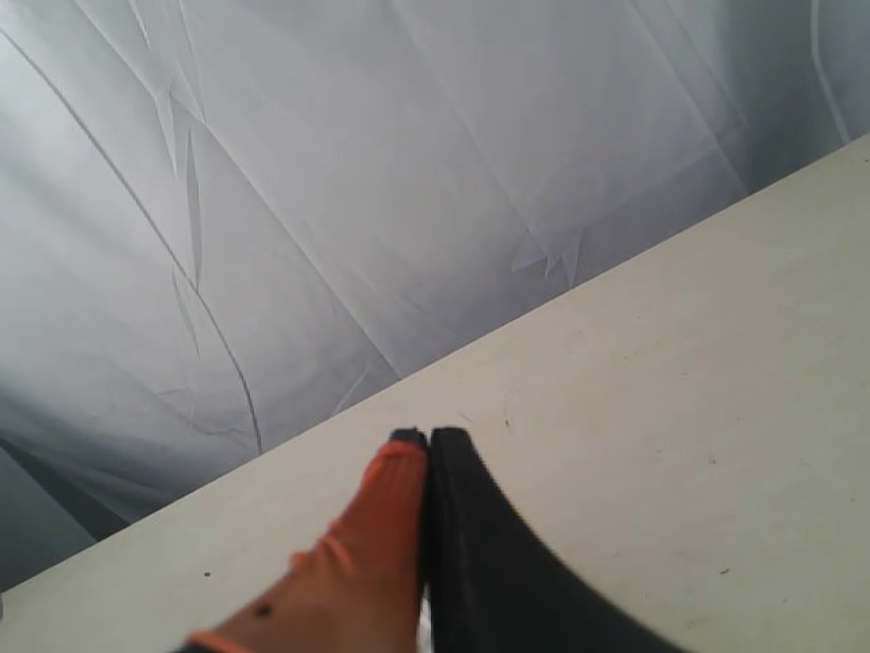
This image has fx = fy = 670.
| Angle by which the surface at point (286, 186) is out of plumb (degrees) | 1 |
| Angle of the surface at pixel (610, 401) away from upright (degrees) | 90 |
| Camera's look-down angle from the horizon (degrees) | 20 |
